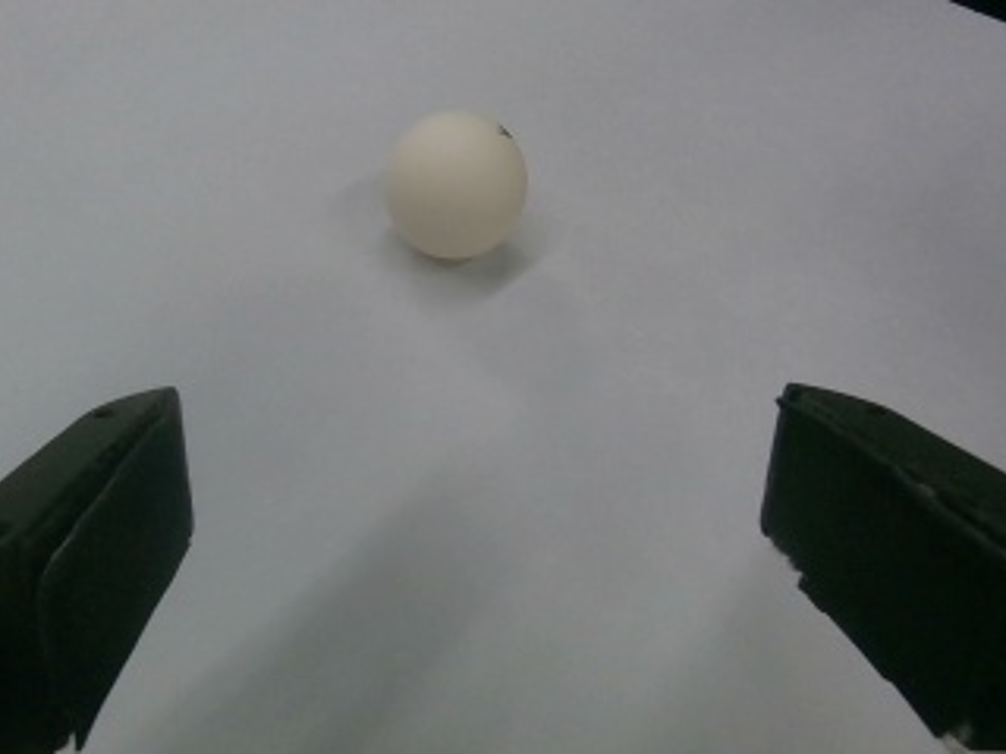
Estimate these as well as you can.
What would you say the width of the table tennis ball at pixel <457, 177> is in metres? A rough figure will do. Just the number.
0.04
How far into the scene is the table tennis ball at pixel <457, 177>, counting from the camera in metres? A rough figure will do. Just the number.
0.17
